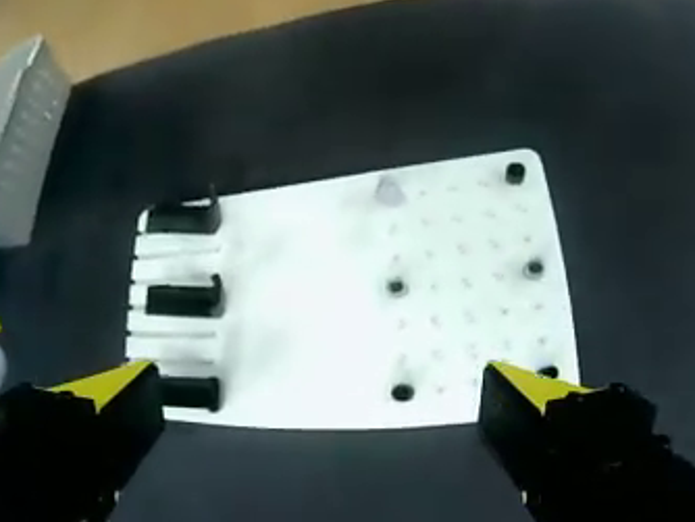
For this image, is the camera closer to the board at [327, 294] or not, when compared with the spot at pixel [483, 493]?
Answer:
No.
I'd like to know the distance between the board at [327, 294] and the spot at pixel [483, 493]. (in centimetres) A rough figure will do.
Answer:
15
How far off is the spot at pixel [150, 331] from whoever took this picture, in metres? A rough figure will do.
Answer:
0.29
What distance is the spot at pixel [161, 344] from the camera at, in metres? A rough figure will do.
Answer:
0.29
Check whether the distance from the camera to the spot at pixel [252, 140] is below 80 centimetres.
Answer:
Yes.
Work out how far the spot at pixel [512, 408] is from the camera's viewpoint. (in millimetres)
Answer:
91
